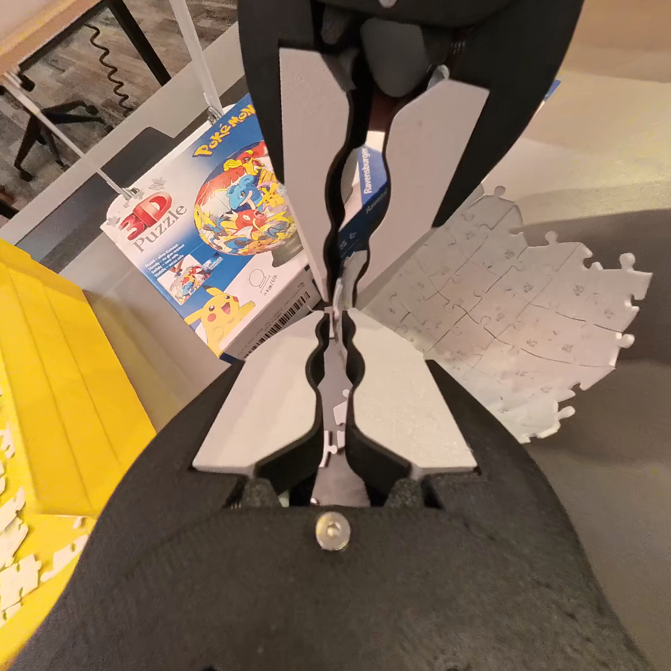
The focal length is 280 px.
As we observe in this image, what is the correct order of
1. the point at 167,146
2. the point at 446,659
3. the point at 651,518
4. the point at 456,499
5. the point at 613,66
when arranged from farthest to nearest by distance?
the point at 167,146, the point at 613,66, the point at 651,518, the point at 456,499, the point at 446,659

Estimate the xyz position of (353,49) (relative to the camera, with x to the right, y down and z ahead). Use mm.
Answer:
(6, -95, 93)

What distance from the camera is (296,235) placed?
0.204 metres

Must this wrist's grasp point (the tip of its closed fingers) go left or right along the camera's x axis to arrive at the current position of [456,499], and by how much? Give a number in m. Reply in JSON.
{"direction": "right", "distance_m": 0.024}

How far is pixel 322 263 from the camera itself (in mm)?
133

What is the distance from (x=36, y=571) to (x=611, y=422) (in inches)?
15.51

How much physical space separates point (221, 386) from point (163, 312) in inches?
9.18

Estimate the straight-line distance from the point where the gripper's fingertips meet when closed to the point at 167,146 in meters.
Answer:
0.408

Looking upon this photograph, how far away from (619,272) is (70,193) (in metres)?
0.590

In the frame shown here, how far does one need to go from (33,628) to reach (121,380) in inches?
5.86

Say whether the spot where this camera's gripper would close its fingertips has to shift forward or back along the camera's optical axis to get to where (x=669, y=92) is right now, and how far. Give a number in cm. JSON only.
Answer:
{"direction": "forward", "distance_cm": 8.7}

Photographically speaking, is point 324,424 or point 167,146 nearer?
point 324,424

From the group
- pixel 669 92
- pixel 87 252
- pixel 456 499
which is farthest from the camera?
pixel 87 252

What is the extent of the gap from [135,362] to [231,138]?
0.222 metres

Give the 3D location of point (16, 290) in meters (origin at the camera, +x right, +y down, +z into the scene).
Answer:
(-0.236, -0.033, 0.208)

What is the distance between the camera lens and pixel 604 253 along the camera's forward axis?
0.196 metres

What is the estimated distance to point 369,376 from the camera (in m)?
0.087

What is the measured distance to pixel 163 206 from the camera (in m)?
0.245

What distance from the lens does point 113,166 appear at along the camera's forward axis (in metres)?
0.392

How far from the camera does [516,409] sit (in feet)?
0.467

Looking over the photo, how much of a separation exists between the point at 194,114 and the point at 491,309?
46.9 centimetres

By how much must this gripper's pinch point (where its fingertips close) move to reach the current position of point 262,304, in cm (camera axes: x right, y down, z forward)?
(-4.9, -1.1, 4.6)

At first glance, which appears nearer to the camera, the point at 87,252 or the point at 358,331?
the point at 358,331

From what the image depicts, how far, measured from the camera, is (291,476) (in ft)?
0.232

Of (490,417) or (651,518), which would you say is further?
(651,518)

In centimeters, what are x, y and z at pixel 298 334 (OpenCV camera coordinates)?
(-1.4, 0.0, 10.7)

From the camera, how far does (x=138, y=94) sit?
203.1cm
